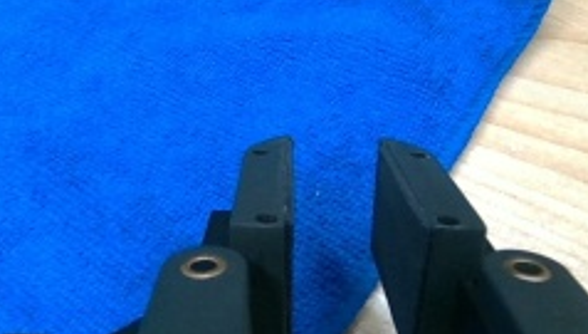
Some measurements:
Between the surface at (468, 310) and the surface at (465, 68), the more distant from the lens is the surface at (465, 68).
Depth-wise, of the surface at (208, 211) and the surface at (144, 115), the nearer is the surface at (208, 211).
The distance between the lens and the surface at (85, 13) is 7 inches.
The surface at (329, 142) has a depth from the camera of 5 inches.
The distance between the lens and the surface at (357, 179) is 5 inches.
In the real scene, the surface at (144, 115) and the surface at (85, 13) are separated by 2 inches, point to point.
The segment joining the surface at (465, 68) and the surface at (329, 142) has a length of 2 inches.
